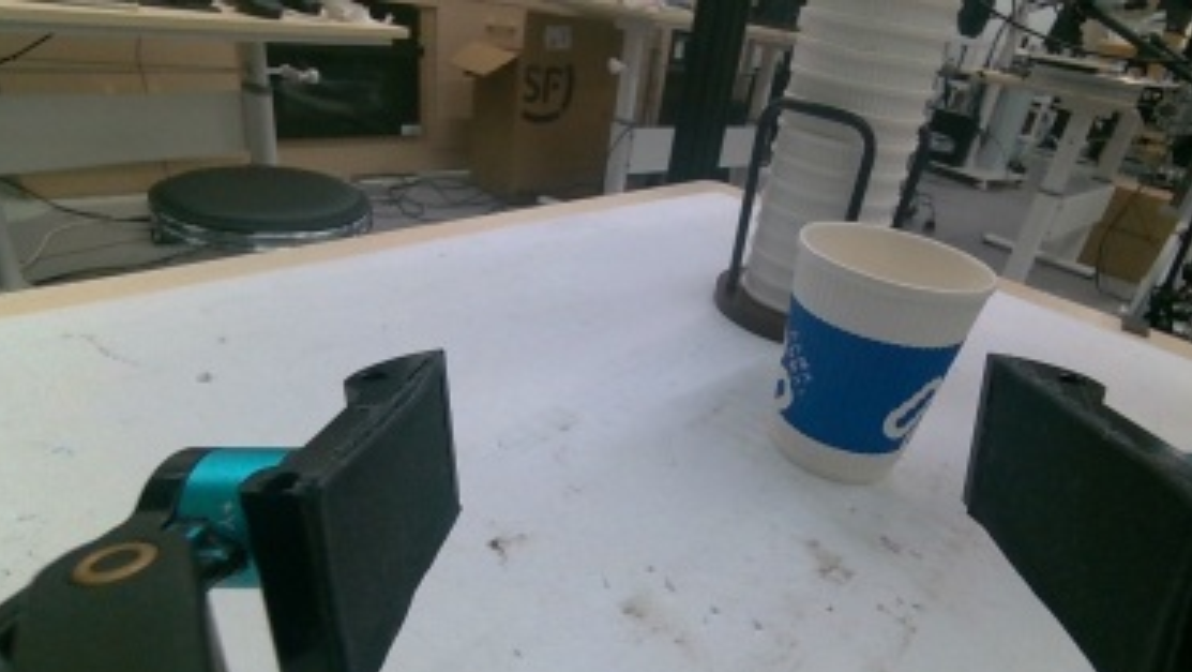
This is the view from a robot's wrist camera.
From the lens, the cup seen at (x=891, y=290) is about 24.5 cm away.
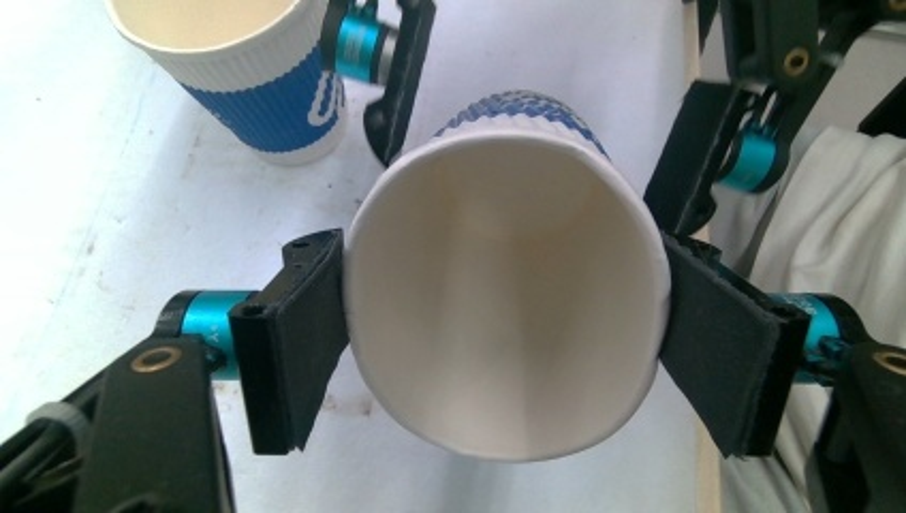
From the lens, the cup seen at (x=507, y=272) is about 13.3 cm away.
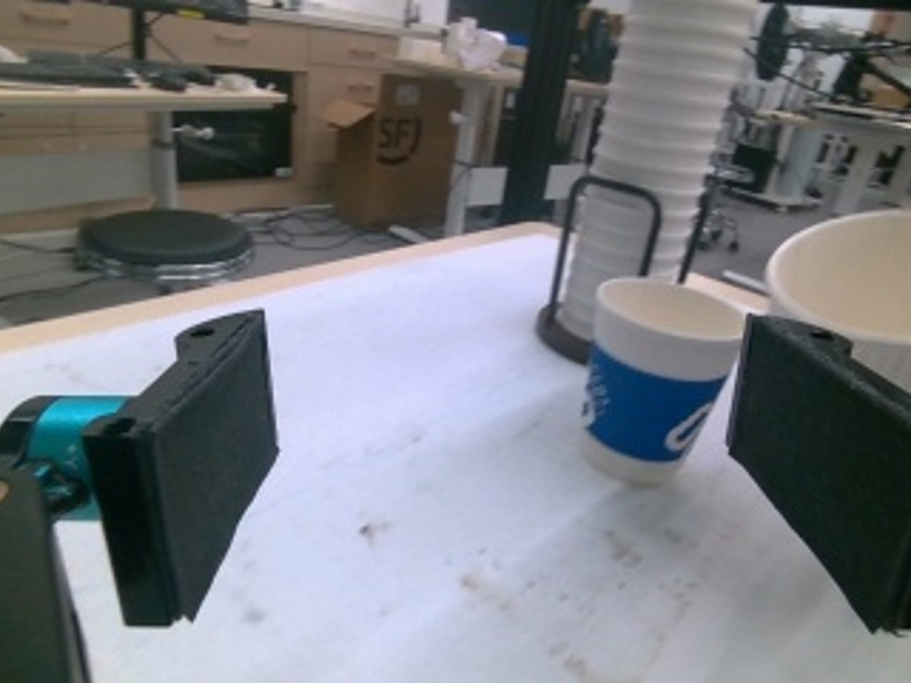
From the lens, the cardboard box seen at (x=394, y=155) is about 273.1 cm away.
